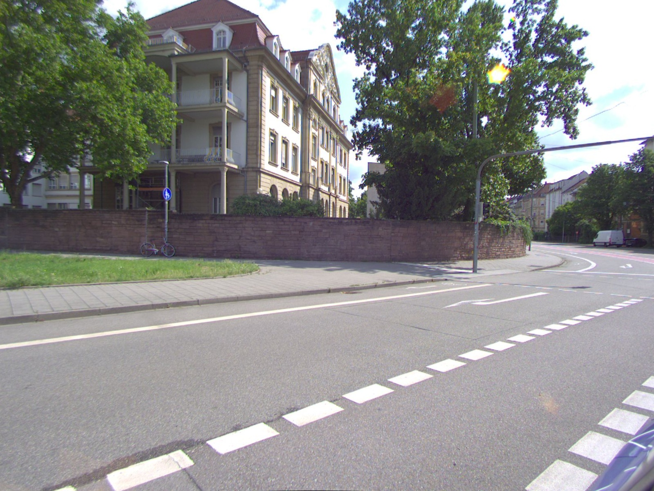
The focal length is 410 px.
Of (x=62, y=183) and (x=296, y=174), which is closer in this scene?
(x=296, y=174)

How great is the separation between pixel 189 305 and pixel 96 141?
1685 centimetres

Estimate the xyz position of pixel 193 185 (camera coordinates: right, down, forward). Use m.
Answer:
(-11.38, -4.87, 34.10)

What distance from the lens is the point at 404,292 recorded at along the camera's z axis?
38.5 feet

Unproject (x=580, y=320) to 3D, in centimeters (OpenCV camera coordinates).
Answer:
(472, 134, 772)

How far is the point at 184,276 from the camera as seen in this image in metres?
11.9

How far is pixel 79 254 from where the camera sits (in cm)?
2010

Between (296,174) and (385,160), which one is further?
(296,174)

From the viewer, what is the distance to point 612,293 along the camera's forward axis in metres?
11.9

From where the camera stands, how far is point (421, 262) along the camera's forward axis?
22215mm

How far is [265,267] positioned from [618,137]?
15.1 meters

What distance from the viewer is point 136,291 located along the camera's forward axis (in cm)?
951

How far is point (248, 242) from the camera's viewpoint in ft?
68.2

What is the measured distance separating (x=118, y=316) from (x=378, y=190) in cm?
1807

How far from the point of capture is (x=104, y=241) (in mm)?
21153

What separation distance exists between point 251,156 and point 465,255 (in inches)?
712

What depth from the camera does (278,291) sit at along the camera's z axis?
10.6m

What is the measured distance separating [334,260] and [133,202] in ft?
67.3

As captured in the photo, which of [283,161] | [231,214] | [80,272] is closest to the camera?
[80,272]

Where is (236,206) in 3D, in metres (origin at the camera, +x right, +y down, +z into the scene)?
(-4.72, -1.94, 21.00)

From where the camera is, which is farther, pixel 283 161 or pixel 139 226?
pixel 283 161

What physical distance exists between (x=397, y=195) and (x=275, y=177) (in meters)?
16.5

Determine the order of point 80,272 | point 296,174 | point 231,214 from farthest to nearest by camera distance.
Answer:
point 296,174 > point 231,214 > point 80,272
